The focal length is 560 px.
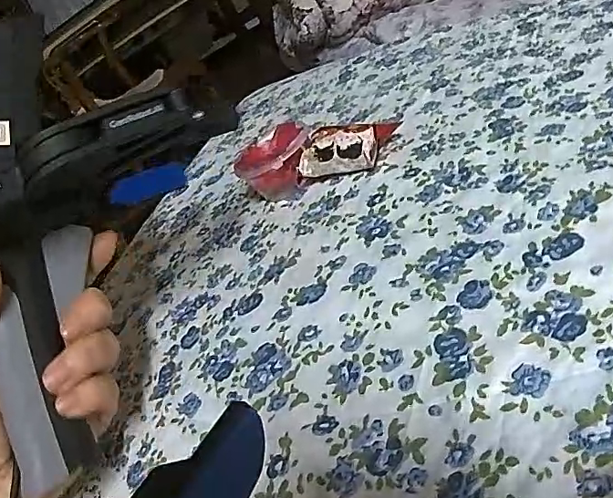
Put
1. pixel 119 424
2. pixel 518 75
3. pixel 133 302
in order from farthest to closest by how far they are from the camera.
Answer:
1. pixel 133 302
2. pixel 518 75
3. pixel 119 424

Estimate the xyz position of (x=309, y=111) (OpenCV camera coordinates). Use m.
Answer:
(0.000, -0.115, 0.470)

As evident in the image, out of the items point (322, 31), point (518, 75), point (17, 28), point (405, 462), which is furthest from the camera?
point (322, 31)

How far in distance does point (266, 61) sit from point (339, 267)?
2600mm

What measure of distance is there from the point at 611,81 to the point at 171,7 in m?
1.92

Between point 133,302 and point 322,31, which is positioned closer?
point 133,302

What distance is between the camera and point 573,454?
0.15m

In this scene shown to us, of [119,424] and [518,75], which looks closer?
[119,424]

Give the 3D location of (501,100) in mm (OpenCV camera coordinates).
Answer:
(117, -93, 325)

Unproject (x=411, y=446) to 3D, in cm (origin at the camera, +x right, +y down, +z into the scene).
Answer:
(3.4, 6.8, 18.3)

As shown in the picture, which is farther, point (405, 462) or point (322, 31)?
point (322, 31)

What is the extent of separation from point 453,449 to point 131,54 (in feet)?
7.31

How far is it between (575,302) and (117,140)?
20.0cm

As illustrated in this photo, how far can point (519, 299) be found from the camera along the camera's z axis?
0.665 ft

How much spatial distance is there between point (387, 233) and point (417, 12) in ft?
3.26

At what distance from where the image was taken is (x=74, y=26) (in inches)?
69.23

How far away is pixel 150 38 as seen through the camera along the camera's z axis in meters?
2.10

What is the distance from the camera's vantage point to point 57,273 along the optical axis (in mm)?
242

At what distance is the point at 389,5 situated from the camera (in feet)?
4.09

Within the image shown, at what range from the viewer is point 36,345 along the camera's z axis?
0.736 feet

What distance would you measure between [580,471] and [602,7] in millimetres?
373

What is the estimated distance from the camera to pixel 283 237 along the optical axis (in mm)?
332

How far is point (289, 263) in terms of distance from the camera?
30.8cm
